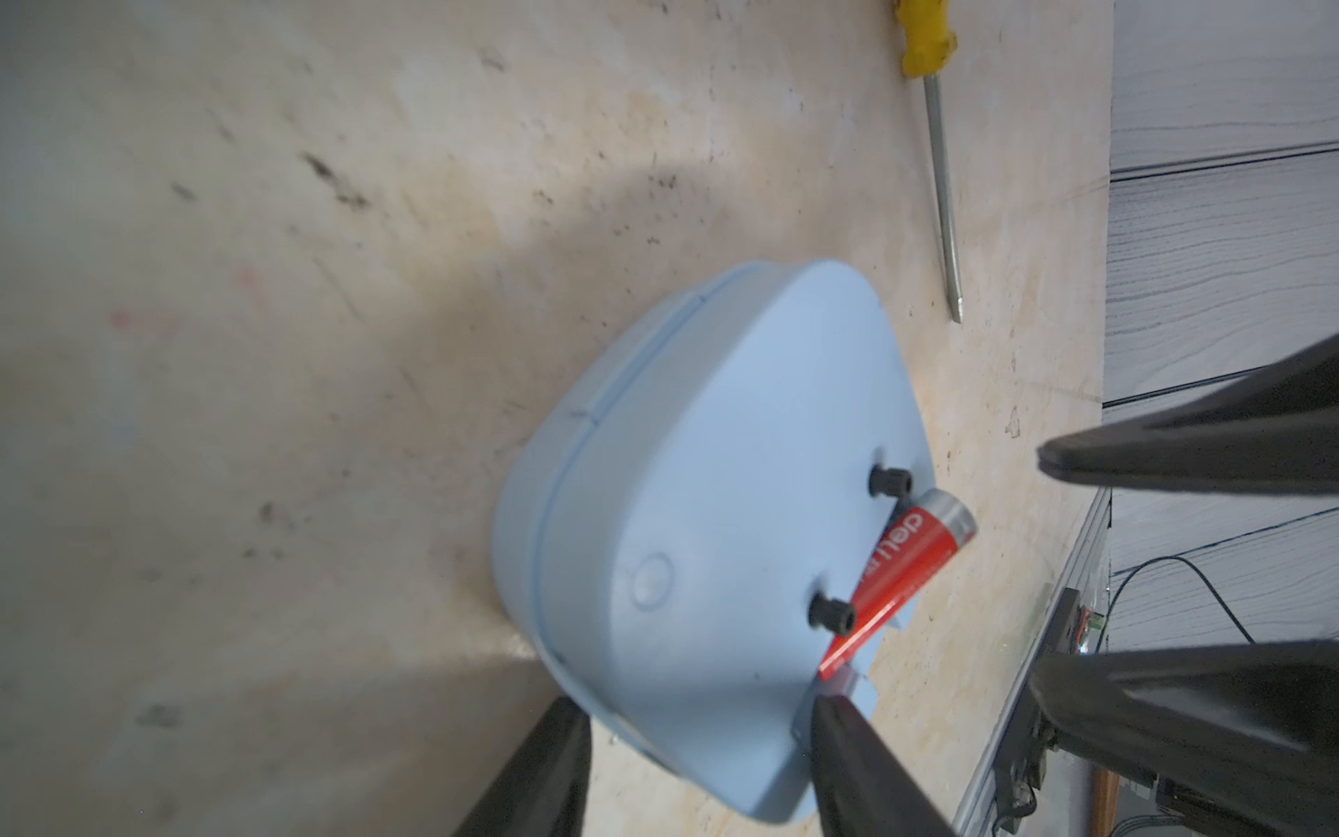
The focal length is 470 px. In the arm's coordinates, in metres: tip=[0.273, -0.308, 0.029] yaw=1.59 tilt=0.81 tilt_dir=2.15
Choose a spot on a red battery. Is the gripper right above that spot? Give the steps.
Red battery: at (906, 557)
Where the gripper would land: (686, 709)
Gap right in the picture ≈ 0.041 m
Gap up in the picture ≈ 0.027 m
Picture right, in the arm's axes = (cos(yaw), sin(yaw)) = (cos(1.59), sin(1.59)) = (-0.019, 1.000)
Picture up, in the arm's axes = (-sin(yaw), cos(yaw)) = (-1.000, -0.019)
Move = gap right * picture right + gap up * picture up = 0.041 * (-0.019, 1.000) + 0.027 * (-1.000, -0.019) = (-0.028, 0.040) m
Target = tip + move = (0.273, -0.308) + (-0.028, 0.040) = (0.245, -0.268) m
Length of the move = sqrt((-0.028)^2 + 0.040^2) = 0.049 m
Lined up (within 0.02 m)? 0.049 >= 0.02, so no
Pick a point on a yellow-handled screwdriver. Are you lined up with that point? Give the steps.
Yellow-handled screwdriver: at (941, 181)
Where the gripper would land: (686, 709)
Gap right in the picture ≈ 0.138 m
Gap up in the picture ≈ 0.137 m
Picture right, in the arm's axes = (cos(yaw), sin(yaw)) = (cos(1.59), sin(1.59)) = (-0.019, 1.000)
Picture up, in the arm's axes = (-sin(yaw), cos(yaw)) = (-1.000, -0.019)
Move = gap right * picture right + gap up * picture up = 0.138 * (-0.019, 1.000) + 0.137 * (-1.000, -0.019) = (-0.140, 0.135) m
Target = tip + move = (0.273, -0.308) + (-0.140, 0.135) = (0.133, -0.173) m
Length of the move = sqrt((-0.140)^2 + 0.135^2) = 0.194 m
Lined up (within 0.02 m)? 0.194 >= 0.02, so no
